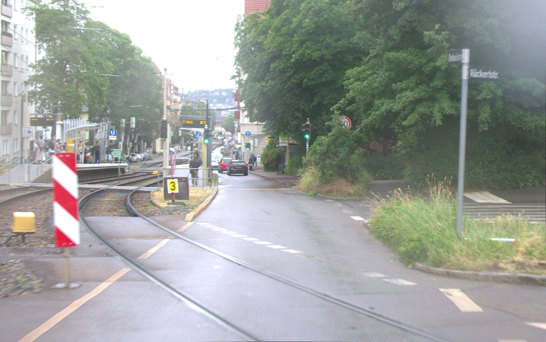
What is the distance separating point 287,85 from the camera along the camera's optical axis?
53.4 m

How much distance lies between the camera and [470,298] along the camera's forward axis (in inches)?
398

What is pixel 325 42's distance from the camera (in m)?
50.0

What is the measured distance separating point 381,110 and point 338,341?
2253 centimetres

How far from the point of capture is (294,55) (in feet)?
169

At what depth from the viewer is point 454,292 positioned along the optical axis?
10.4 metres

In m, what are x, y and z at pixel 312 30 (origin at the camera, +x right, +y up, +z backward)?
(2.17, 7.05, -50.60)

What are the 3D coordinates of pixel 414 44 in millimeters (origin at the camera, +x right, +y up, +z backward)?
(4761, 4066, -32410)

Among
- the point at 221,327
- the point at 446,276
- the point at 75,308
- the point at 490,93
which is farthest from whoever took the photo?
the point at 490,93

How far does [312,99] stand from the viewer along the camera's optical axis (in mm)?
53083

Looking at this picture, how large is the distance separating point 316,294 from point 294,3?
47683mm

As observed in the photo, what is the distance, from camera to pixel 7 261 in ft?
40.9

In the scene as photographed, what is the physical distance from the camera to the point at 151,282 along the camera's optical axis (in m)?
10.6

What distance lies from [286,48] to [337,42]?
276 centimetres

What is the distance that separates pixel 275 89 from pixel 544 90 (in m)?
27.1

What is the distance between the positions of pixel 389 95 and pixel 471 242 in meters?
21.8

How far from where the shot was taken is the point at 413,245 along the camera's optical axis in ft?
43.5

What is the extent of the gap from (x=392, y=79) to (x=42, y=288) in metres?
21.8

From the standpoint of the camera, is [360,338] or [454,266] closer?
[360,338]

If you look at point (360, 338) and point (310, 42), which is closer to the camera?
point (360, 338)

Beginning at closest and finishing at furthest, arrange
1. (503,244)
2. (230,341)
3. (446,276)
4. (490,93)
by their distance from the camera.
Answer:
(230,341), (446,276), (503,244), (490,93)

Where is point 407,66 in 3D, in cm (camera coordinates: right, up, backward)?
(435, 322, -3124)

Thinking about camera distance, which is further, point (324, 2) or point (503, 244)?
point (324, 2)
